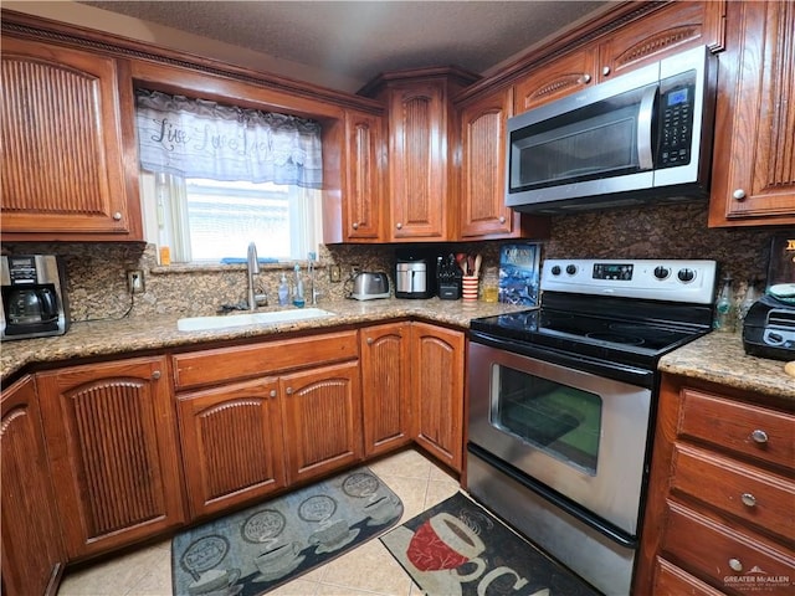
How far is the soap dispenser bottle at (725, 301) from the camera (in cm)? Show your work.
Edge pixels: (726, 277), (724, 332)
Physical size ≈ 21.4 cm
Apparent size = √((726 - 724)² + (332 - 277)²) = 55 px
Focal length ≈ 360 px
Distance = focal length · physical size / apparent size = 360 · 21.4 / 55 = 140.1 cm
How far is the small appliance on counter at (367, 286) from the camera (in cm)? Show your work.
Edge pixels: (351, 287), (389, 287)
Physical size ≈ 25.2 cm
Apparent size = 389 - 351 = 38 px
Distance = focal length · physical size / apparent size = 360 · 25.2 / 38 = 238.7 cm
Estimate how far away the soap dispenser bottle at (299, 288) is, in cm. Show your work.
Edge pixels: (299, 264), (299, 307)
Physical size ≈ 26.6 cm
Apparent size = 307 - 264 = 43 px
Distance = focal length · physical size / apparent size = 360 · 26.6 / 43 = 222.7 cm
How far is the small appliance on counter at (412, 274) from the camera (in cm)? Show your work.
Edge pixels: (416, 249), (416, 299)
Physical size ≈ 32.7 cm
Apparent size = 299 - 249 = 50 px
Distance = focal length · physical size / apparent size = 360 · 32.7 / 50 = 235.4 cm
